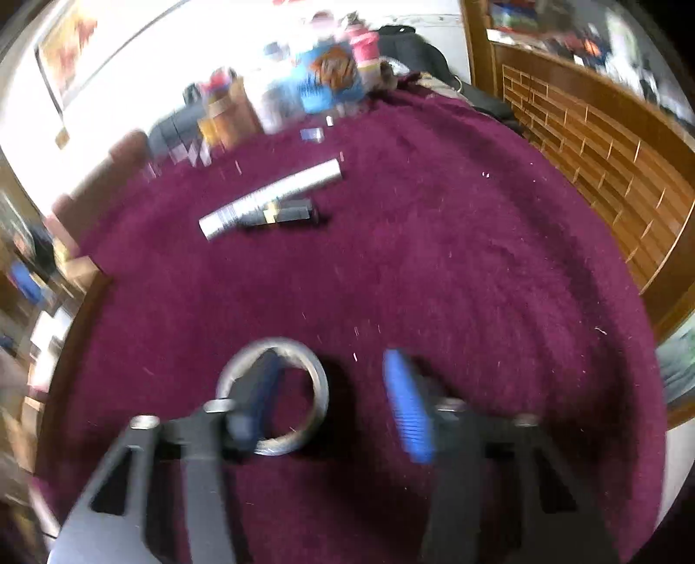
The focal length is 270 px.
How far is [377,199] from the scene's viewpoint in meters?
0.21

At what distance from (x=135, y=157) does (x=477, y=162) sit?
6.291 feet

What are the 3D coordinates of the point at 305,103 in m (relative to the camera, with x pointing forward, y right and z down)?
(0.336, -0.042, -0.273)

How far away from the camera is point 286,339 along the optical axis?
0.15m

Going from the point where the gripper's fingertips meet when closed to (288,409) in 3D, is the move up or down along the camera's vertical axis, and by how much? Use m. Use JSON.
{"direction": "down", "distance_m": 0.028}

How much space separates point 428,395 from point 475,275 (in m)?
0.09

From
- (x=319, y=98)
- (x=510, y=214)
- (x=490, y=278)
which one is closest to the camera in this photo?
(x=490, y=278)

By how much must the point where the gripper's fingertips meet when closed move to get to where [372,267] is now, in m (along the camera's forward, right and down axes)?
(0.038, 0.023, -0.047)

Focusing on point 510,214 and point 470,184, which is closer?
point 510,214

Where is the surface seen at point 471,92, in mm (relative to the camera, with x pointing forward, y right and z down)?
(836, 611, -848)

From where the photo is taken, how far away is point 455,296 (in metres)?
0.14

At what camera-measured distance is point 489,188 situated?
7.26 inches

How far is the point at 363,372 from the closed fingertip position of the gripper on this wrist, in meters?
0.02

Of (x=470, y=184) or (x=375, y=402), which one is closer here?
(x=375, y=402)

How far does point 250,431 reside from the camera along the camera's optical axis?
0.07m

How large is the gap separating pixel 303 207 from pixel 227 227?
8.5 centimetres

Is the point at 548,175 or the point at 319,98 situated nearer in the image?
the point at 548,175

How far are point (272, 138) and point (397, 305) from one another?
0.34 metres

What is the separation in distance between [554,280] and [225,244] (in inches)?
10.00

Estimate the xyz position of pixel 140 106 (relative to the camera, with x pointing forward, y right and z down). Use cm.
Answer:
(116.7, -132.3, -122.4)

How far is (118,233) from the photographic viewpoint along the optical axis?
34.3 cm

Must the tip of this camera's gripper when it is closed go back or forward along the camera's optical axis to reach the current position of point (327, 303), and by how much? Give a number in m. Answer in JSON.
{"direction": "forward", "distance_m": 0.030}

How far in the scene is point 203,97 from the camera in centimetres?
33.2

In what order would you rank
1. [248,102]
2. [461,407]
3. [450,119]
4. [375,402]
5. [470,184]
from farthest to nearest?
[248,102] > [450,119] > [470,184] > [375,402] > [461,407]

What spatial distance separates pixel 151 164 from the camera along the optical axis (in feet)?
1.81

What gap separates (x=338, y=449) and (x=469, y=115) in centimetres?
33.5

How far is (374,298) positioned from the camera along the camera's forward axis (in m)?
0.15
